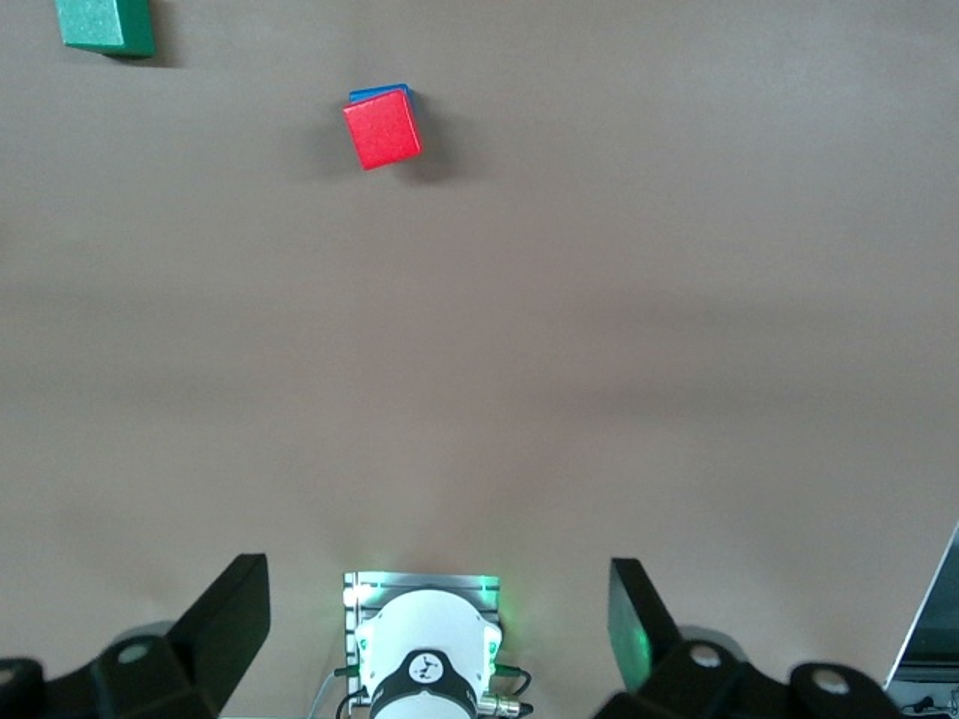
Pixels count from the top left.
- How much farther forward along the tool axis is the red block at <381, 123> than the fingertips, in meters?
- Roughly 0.315 m ahead of the tips.
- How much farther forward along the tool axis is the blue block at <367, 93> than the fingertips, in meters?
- Roughly 0.357 m ahead of the tips.
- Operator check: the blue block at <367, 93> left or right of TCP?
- For the blue block at <367, 93>, it's left.
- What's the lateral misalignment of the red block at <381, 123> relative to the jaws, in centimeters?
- My estimate is 6.6 cm to the left.
